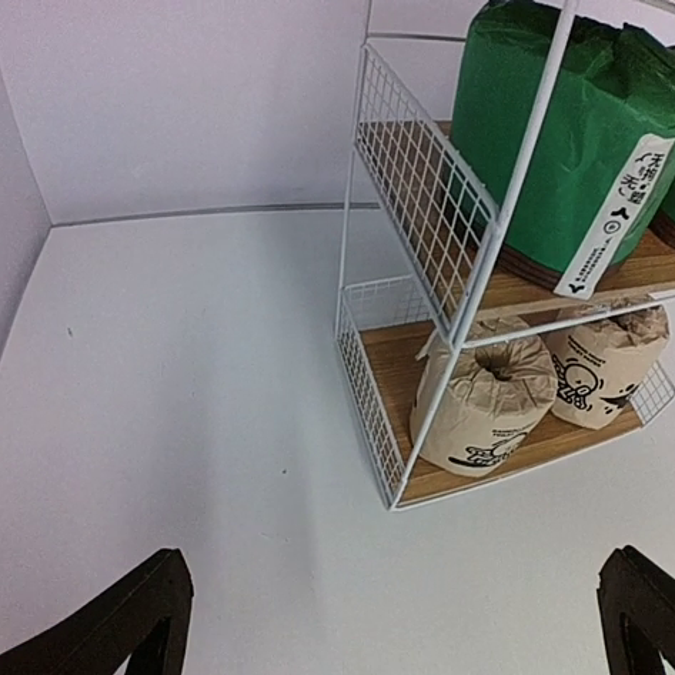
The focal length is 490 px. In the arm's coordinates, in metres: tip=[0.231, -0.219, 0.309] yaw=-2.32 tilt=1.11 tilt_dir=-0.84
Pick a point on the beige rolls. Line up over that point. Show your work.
Beige rolls: pixel (490, 407)
Going straight down, the gripper lands at: (325, 636)
Gap right in the picture ≈ 0.100 m
Gap up in the picture ≈ 0.153 m
Picture right, in the arm's axes = (cos(yaw), sin(yaw)) = (cos(-2.32), sin(-2.32)) = (-0.681, -0.732)
Picture up, in the arm's axes = (-sin(yaw), cos(yaw)) = (0.732, -0.681)
Move = gap right * picture right + gap up * picture up = 0.100 * (-0.681, -0.732) + 0.153 * (0.732, -0.681) = (0.044, -0.177) m
Target = tip + move = (0.231, -0.219) + (0.044, -0.177) = (0.275, -0.396) m
Distance to move = sqrt(0.044^2 + (-0.177)^2) = 0.182 m
Already lined up (within 0.02 m)? 0.182 >= 0.02, so no
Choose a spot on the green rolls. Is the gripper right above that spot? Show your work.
Green rolls: pixel (568, 143)
Going straight down, the gripper lands at: (325, 636)
Gap right in the picture ≈ 0.065 m
Gap up in the picture ≈ 0.156 m
Picture right, in the arm's axes = (cos(yaw), sin(yaw)) = (cos(-2.32), sin(-2.32)) = (-0.681, -0.732)
Picture up, in the arm's axes = (-sin(yaw), cos(yaw)) = (0.732, -0.681)
Move = gap right * picture right + gap up * picture up = 0.065 * (-0.681, -0.732) + 0.156 * (0.732, -0.681) = (0.070, -0.154) m
Target = tip + move = (0.231, -0.219) + (0.070, -0.154) = (0.301, -0.373) m
Distance to move = sqrt(0.070^2 + (-0.154)^2) = 0.169 m
Lined up (within 0.02 m)? 0.169 >= 0.02, so no
